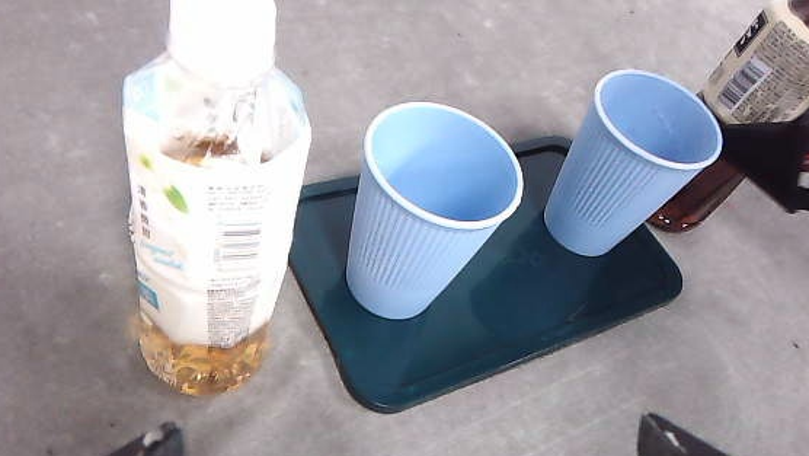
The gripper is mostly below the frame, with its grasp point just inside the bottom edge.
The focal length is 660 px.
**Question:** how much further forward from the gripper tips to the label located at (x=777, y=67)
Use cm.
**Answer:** 31.3 cm

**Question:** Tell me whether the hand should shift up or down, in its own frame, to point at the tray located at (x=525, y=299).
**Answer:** down

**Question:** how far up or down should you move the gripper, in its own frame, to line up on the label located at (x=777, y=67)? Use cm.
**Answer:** 5.1 cm up

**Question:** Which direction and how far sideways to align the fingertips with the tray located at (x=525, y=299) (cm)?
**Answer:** 7.2 cm right

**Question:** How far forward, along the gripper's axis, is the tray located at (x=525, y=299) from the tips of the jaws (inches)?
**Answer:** 11.3 in

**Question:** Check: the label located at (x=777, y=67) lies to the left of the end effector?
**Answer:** no

